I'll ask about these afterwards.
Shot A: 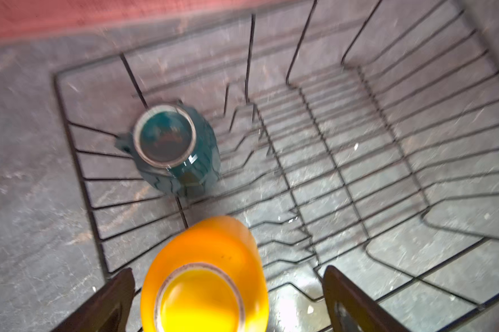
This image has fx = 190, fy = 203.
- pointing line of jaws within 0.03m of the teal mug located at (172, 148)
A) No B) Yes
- A
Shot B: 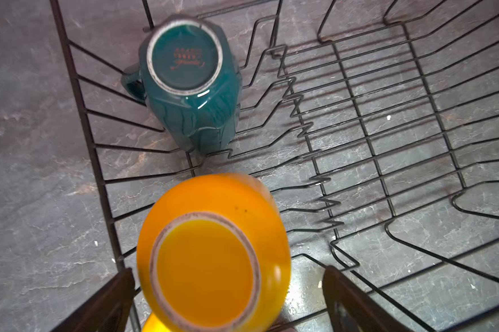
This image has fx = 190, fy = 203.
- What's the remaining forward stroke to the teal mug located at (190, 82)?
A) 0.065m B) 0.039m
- A
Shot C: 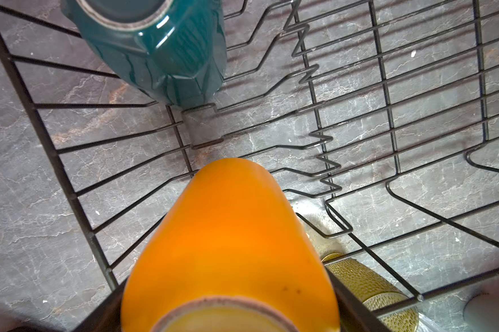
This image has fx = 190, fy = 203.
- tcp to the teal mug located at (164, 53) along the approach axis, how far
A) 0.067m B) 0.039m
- B
